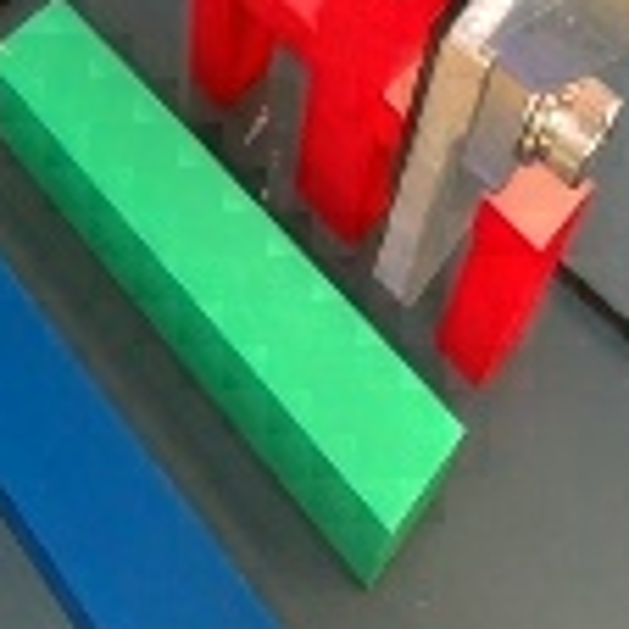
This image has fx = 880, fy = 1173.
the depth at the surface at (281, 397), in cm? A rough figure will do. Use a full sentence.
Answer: From the viewpoint of this photo, the surface at (281, 397) is 28 centimetres away.
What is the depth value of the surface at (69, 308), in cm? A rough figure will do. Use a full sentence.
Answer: The camera is separated from the surface at (69, 308) by 32 centimetres.
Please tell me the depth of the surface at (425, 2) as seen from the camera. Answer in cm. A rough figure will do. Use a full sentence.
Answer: The camera is separated from the surface at (425, 2) by 28 centimetres.
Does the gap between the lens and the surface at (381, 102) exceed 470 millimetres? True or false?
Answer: False.
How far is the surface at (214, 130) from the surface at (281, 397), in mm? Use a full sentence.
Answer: The actual distance between the surface at (214, 130) and the surface at (281, 397) is close to 121 millimetres.
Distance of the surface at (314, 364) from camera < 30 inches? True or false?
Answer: True.
